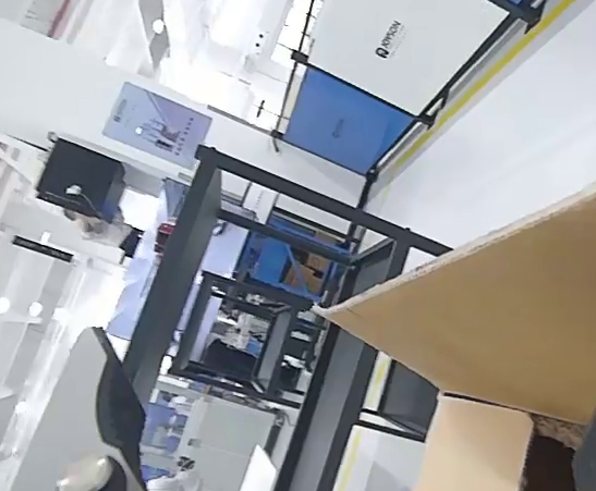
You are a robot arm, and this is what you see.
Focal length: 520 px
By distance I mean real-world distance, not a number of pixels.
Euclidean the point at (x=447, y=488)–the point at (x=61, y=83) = 132.8 inches.
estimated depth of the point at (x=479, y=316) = 6.1 inches.
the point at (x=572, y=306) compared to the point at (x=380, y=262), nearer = The point at (x=572, y=306).
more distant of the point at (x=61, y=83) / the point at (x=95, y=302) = The point at (x=95, y=302).
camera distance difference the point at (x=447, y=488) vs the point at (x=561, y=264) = 8.9 inches.
